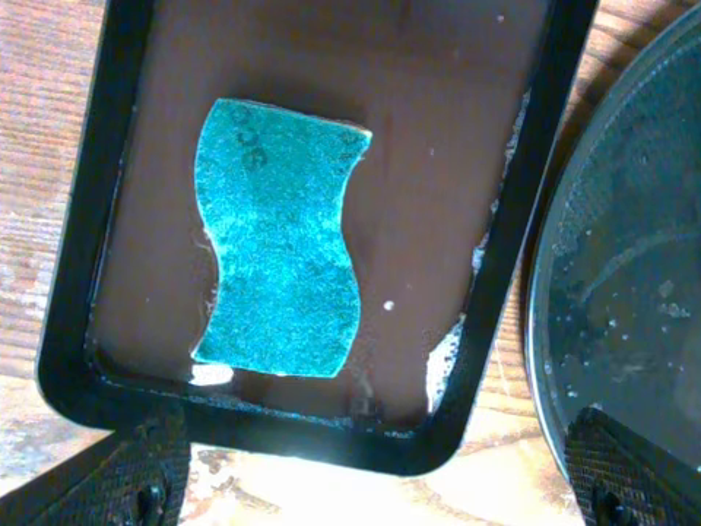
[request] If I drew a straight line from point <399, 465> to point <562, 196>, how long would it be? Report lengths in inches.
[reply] Around 6.2 inches.
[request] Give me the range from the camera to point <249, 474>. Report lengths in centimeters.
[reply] I'd estimate 25.6 centimeters.
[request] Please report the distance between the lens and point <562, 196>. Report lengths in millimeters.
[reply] 232 millimeters or so.
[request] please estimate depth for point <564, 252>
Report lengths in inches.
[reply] It's about 9.7 inches away.
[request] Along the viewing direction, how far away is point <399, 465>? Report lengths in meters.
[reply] Roughly 0.233 meters from the viewpoint.
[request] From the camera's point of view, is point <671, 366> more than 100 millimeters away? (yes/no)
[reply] Yes.
